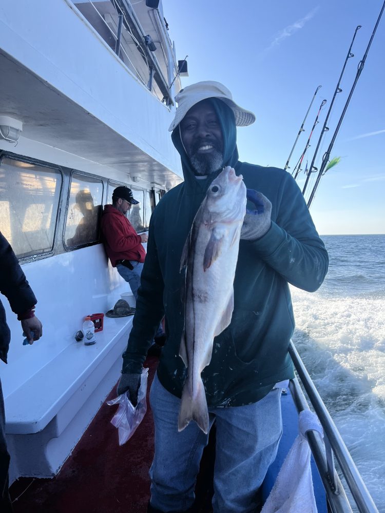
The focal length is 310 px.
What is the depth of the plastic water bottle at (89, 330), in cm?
384.8
